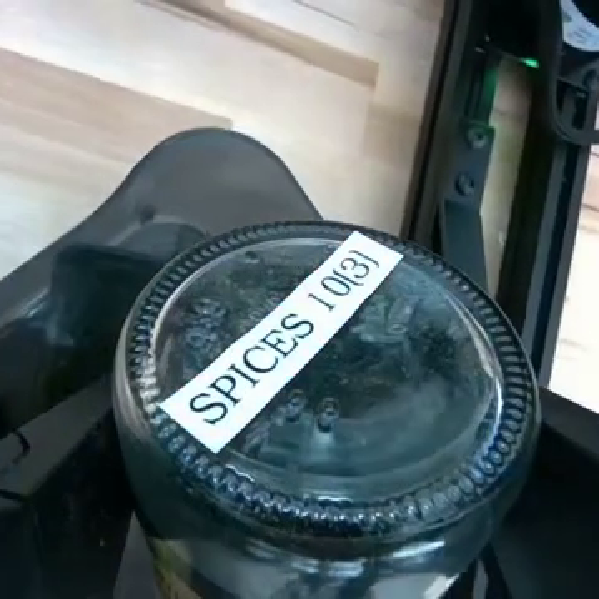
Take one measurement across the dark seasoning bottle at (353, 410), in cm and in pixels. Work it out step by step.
Real span ~ 5.7 cm
Opposite edges: (117, 410), (536, 410)
Span in the image = 536 - 117 = 419 px
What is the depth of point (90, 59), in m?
0.20
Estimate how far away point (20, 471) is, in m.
0.06
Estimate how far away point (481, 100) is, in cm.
22.0
